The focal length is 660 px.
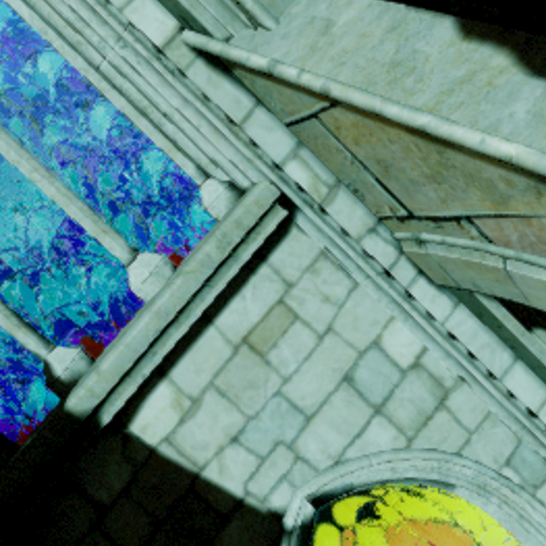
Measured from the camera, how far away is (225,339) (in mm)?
4379

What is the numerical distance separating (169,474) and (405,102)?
2.72 metres

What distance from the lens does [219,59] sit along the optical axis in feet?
13.3

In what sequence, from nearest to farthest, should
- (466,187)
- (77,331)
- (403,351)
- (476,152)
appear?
(476,152) → (466,187) → (403,351) → (77,331)

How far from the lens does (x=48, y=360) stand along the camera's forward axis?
13.8ft

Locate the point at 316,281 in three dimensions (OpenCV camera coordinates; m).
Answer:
(0.27, 0.04, 4.58)

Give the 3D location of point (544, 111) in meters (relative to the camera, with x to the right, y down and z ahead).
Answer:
(1.09, -0.67, 2.81)

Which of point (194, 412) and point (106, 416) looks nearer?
point (106, 416)

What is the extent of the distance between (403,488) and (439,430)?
32.2ft

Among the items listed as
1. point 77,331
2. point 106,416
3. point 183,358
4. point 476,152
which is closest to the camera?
point 476,152

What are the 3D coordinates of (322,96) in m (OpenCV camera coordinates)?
(0.25, -0.95, 3.53)

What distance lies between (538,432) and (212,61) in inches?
136

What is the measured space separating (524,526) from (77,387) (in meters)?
3.41

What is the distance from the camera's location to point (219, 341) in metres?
4.37

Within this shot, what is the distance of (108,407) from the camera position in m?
4.00

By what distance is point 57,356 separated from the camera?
421cm

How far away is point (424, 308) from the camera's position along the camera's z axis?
460 cm

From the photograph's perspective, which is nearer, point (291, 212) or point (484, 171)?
point (484, 171)

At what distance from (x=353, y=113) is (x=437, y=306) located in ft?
5.77

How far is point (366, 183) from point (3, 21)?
7706mm

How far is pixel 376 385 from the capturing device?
4761mm

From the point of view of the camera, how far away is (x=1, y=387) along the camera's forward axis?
7.83 metres

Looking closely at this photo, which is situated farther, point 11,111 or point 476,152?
point 11,111
